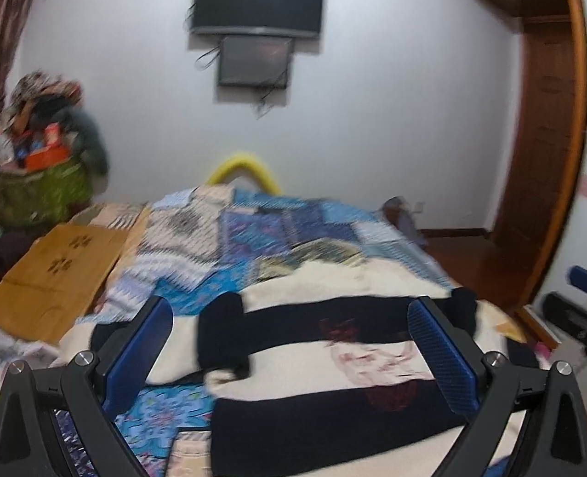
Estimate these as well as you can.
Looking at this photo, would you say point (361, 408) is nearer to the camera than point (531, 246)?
yep
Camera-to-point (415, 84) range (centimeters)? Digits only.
151.8
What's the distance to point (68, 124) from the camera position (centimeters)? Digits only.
106.4
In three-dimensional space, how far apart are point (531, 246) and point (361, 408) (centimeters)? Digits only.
218.5
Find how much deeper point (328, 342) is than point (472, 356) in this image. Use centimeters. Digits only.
30.2
